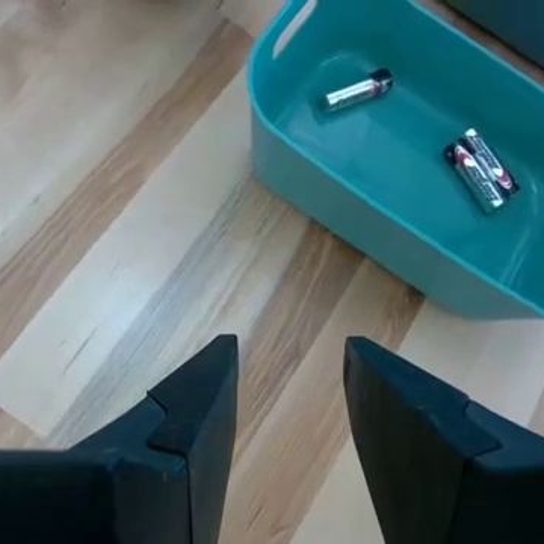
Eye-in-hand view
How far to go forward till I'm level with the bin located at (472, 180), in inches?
Roughly 8.0 in.
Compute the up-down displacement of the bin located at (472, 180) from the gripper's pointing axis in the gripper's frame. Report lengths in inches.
Up 0.4 in.
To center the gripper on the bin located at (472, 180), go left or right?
Right.
